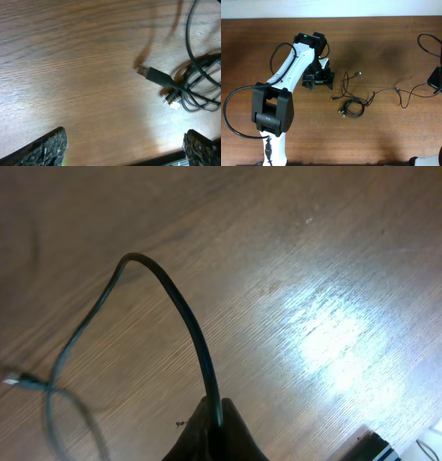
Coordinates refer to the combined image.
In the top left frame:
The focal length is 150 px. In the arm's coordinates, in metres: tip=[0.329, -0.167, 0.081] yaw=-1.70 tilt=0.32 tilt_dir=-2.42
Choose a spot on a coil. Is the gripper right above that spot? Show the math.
Coil: at (207, 87)
Spot straight below the gripper: (108, 64)
Gap right in the image ≈ 0.148 m
Gap up in the image ≈ -0.061 m
Image right, in the arm's axes = (cos(yaw), sin(yaw)) = (cos(-1.70), sin(-1.70)) = (-0.129, -0.992)
Image up, in the arm's axes = (-sin(yaw), cos(yaw)) = (0.992, -0.129)
Move = gap right × image right + gap up × image up = 0.148 × (-0.129, -0.992) + (-0.061) × (0.992, -0.129) = (-0.080, -0.139) m
New position = tip + move = (0.329, -0.167) + (-0.080, -0.139) = (0.249, -0.306) m
Length of the move = √((-0.080)² + (-0.139)²) = 0.160 m
Lined up (within 0.02 m)? 0.160 ≥ 0.02, so no
